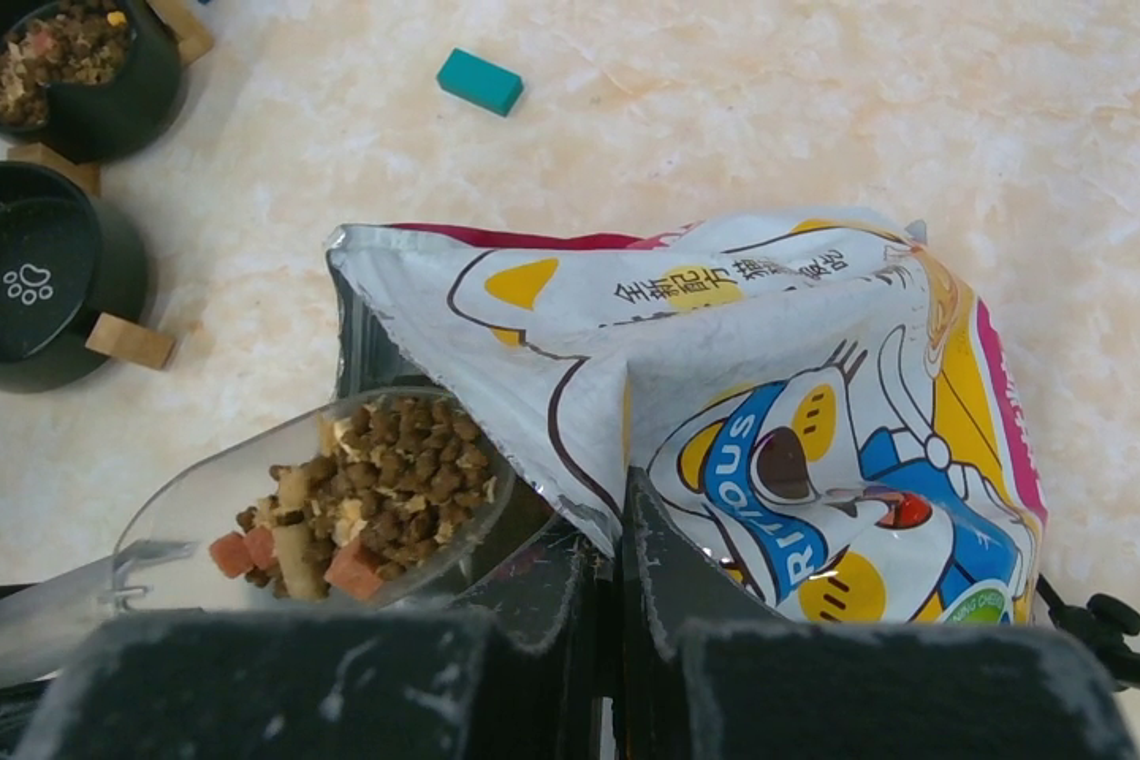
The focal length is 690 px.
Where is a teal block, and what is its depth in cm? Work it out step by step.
Position in the image: (482, 83)
Opposite edges: (443, 66), (517, 98)
Span in pixels = √((517 − 443)² + (98 − 66)²) = 81 px
Actual span ≈ 5.3 cm
Depth = focal length × actual span / span in pixels = 690 × 5.3 / 81 = 45.1 cm
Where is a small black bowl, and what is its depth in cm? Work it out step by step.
Position in the image: (53, 246)
Opposite edges: (54, 173), (54, 387)
Span in pixels = 387 − 173 = 214 px
Actual span ≈ 12.3 cm
Depth = focal length × actual span / span in pixels = 690 × 12.3 / 214 = 39.7 cm
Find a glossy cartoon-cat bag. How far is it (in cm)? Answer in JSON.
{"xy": [757, 355], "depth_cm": 18.0}
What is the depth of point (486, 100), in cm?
43.4
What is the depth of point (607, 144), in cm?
43.7
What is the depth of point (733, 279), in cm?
19.2
